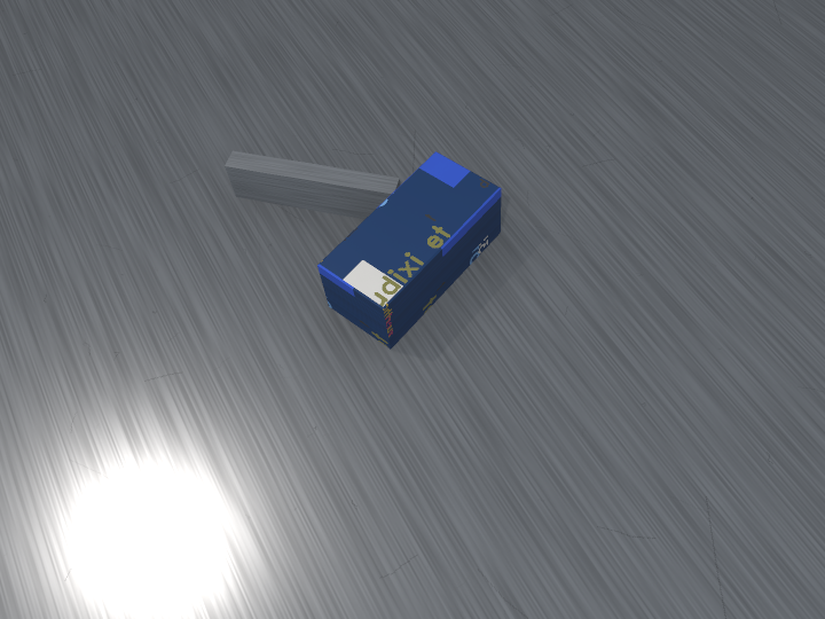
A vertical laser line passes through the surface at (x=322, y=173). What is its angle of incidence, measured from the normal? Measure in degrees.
0

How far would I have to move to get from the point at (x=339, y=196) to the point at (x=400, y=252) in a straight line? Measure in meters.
0.066

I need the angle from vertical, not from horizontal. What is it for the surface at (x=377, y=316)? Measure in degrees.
0

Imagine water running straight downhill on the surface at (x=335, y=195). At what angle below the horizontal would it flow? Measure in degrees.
90

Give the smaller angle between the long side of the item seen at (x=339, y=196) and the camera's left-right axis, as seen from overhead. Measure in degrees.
15

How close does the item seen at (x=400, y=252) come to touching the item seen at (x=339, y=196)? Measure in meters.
0.006

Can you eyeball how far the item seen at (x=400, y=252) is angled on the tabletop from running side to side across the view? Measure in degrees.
50

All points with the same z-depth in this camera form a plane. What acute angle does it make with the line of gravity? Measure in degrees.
57

